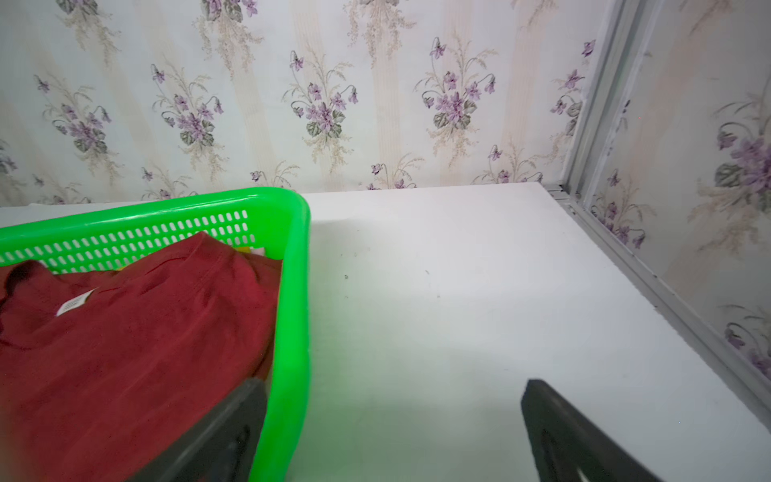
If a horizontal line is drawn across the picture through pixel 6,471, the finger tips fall above it.
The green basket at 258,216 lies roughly 27.2 cm from the fingertips.
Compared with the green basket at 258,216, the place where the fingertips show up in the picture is lower.
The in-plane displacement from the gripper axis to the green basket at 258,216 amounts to 15.0 cm to the left and 2.9 cm down.
